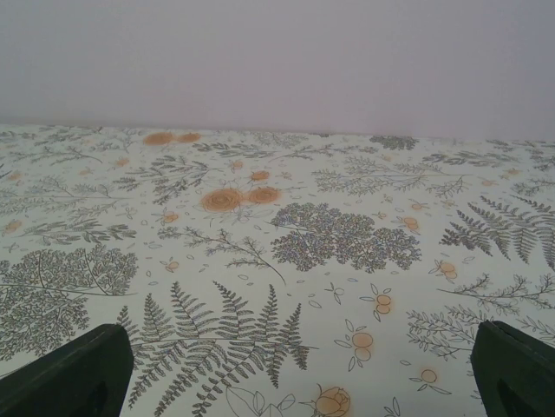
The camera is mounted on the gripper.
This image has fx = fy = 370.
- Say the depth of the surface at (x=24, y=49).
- About 50.1 centimetres.
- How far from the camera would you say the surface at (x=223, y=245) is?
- About 31.3 centimetres.
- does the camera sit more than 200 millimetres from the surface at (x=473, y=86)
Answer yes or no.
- Yes.
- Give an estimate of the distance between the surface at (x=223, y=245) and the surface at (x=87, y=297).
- About 10.6 centimetres.
